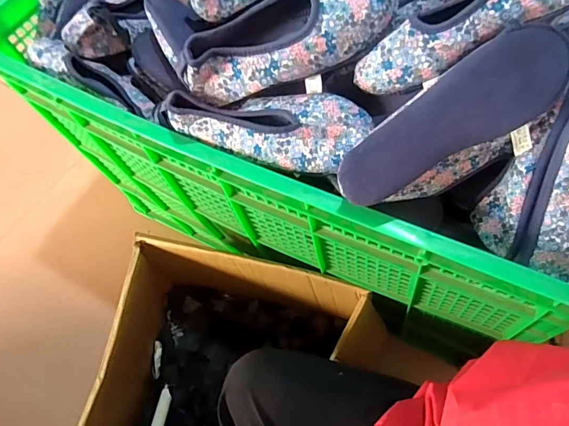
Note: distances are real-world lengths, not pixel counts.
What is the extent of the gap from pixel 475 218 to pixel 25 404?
1.057 m

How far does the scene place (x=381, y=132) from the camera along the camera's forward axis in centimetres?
42.5

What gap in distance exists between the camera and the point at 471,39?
441mm

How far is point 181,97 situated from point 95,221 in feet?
2.671

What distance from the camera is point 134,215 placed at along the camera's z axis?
48.39 inches

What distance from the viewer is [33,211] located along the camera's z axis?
1.297 m

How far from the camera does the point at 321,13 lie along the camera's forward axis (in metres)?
0.484

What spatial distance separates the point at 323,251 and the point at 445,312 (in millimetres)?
218

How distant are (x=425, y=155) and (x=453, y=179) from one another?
0.073 metres

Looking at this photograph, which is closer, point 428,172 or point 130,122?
point 428,172

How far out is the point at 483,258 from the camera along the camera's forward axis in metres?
0.427

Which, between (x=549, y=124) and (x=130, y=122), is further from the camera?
(x=130, y=122)

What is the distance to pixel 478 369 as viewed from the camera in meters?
0.371

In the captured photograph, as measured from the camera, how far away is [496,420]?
0.304 meters

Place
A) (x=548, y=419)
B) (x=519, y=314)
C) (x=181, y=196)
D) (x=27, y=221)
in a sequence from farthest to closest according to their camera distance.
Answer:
(x=27, y=221), (x=181, y=196), (x=519, y=314), (x=548, y=419)

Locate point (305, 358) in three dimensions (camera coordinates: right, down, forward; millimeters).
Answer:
(32, 205, 562)

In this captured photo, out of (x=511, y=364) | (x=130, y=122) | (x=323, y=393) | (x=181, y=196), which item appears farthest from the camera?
(x=181, y=196)

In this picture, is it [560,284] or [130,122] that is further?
[130,122]

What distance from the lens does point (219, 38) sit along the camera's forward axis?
0.523m

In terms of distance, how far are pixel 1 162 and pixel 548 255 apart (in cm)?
169.4

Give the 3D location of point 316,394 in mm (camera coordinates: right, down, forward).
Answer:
(45, 244, 530)

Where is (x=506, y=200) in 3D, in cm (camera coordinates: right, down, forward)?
(26.6, -1.5, 46.2)

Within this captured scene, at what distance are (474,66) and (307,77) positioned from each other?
20.0 cm
